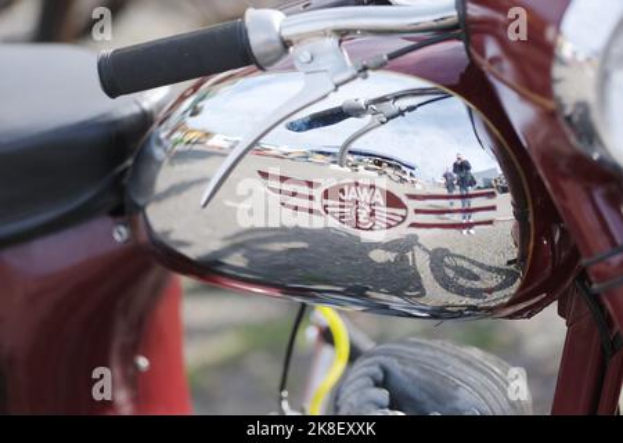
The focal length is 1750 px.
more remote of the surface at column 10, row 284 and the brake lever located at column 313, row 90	The surface at column 10, row 284.
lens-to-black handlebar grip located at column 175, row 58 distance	152 centimeters.
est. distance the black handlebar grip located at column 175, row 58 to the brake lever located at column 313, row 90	14 centimeters.
